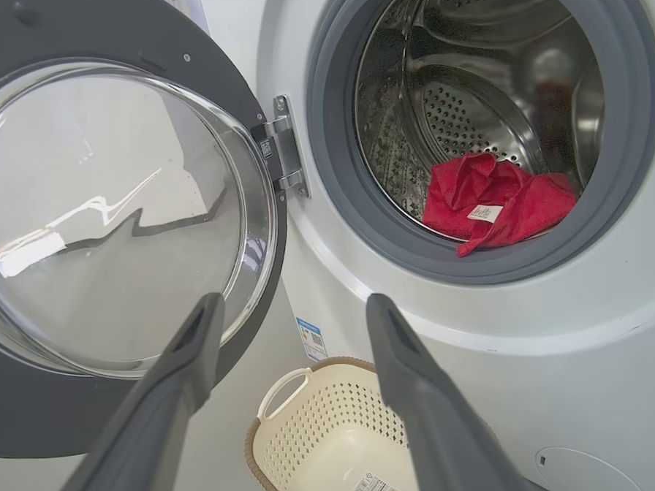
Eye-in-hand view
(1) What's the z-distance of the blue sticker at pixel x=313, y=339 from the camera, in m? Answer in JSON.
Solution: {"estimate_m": 0.651}
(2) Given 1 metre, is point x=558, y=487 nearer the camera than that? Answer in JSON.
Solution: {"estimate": true}
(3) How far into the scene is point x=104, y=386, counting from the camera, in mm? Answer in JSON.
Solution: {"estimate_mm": 301}
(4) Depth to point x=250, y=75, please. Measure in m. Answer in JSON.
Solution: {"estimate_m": 0.423}
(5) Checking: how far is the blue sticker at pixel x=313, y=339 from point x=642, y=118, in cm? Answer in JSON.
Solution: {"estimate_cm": 53.1}
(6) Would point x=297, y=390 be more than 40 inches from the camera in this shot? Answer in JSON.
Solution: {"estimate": false}
